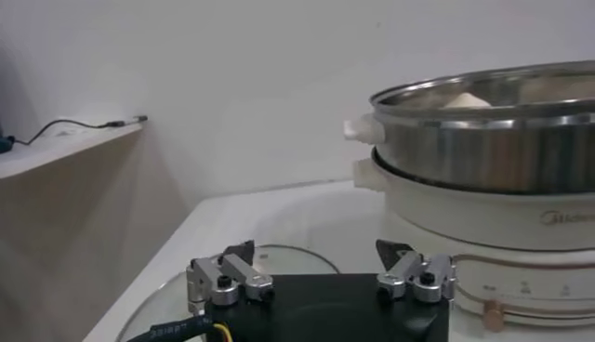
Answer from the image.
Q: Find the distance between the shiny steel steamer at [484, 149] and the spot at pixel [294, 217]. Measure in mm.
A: 401 millimeters
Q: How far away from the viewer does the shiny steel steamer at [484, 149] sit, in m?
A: Roughly 0.246 meters.
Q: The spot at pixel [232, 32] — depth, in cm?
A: Depth: 63.9 centimeters.
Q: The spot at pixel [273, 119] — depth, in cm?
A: Close to 69.5 centimeters.
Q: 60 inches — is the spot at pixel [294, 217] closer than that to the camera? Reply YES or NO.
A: YES
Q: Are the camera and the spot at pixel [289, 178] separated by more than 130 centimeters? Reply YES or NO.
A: NO
